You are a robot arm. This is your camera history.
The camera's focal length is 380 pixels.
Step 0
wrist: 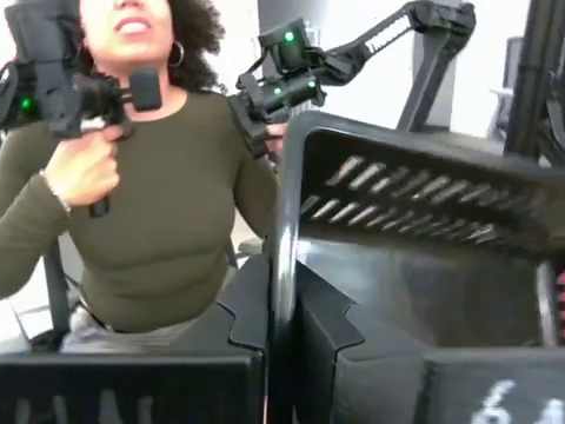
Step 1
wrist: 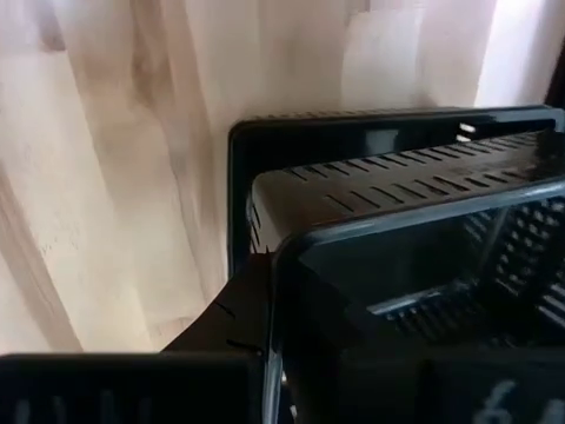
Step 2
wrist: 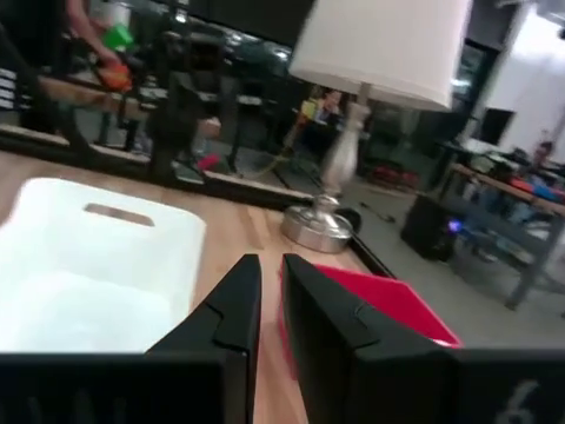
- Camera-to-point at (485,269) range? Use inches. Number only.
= 150.4
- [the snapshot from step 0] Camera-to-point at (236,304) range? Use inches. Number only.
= 3.0
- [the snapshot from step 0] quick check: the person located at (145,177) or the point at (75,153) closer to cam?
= point at (75,153)
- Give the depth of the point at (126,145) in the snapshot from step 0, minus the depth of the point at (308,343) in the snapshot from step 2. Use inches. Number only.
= 18.9
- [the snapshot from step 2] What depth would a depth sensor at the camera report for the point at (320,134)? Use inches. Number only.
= 189.6
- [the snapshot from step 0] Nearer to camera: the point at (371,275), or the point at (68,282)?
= point at (371,275)
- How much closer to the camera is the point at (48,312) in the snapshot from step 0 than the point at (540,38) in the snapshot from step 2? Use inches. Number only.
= 169.6
